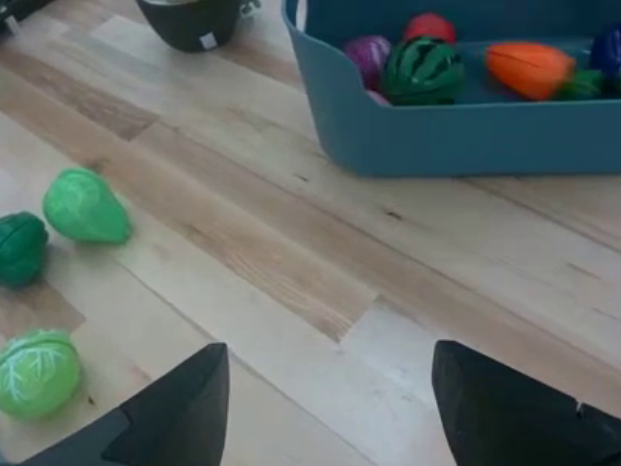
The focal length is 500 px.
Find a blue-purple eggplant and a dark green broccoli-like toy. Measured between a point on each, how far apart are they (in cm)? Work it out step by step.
Blue-purple eggplant: at (617, 57), depth ≈ 36.8 cm
Dark green broccoli-like toy: at (6, 240), depth ≈ 33.2 cm
Gap in the image plane ≈ 46.0 cm
Depth gap = 36.8 − 33.2 = 3.6 cm
Total distance = √(gap in the image plane² + depth gap²) = √(46.0² + 3.6²) = 46.1 cm
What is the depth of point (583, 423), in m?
0.066
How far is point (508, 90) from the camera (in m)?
0.396
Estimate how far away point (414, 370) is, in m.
0.286
